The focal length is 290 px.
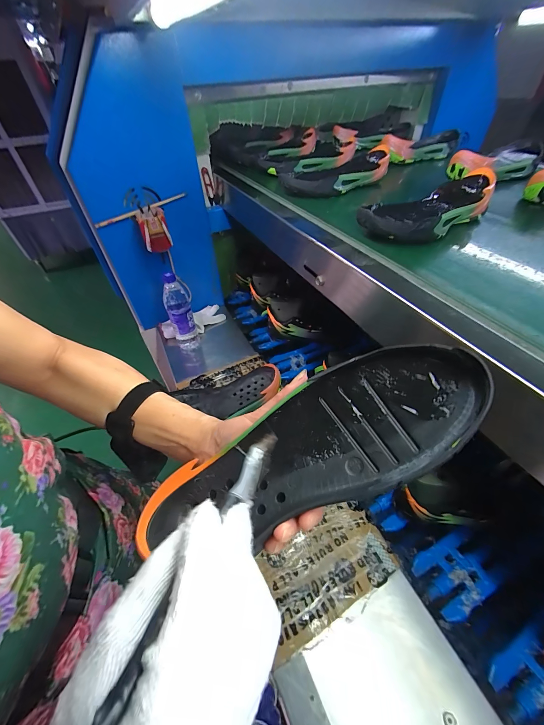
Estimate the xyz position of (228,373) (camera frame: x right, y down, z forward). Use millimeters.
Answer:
(-117, 29, 767)

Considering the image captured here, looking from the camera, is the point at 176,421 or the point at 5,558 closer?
the point at 5,558

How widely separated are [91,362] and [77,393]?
0.036m

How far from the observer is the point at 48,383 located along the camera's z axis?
0.311 metres

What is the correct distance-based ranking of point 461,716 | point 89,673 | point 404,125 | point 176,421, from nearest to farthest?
point 89,673, point 176,421, point 461,716, point 404,125

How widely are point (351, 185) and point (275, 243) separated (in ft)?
0.690

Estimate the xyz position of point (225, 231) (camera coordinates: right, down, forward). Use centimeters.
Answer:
(-13.8, -39.0, 85.0)

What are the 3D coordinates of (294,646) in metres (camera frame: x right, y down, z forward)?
(0.032, 0.400, 0.403)

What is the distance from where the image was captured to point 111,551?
29.1 centimetres

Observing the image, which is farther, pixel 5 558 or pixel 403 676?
pixel 403 676

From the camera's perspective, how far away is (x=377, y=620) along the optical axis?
42.7 centimetres

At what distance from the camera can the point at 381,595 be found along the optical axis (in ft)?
1.451

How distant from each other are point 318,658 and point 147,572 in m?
0.402

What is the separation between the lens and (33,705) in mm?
215

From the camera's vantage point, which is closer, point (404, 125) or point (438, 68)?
point (438, 68)

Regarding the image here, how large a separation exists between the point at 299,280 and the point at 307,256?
40.6cm

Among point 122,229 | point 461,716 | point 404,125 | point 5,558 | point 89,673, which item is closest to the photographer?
point 89,673

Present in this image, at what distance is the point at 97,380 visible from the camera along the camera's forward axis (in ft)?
1.013

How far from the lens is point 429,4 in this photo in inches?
21.90

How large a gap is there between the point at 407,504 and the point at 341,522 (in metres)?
0.118

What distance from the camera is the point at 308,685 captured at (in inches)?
14.83

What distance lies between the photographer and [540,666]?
407 mm

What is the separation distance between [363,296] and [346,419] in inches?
14.62
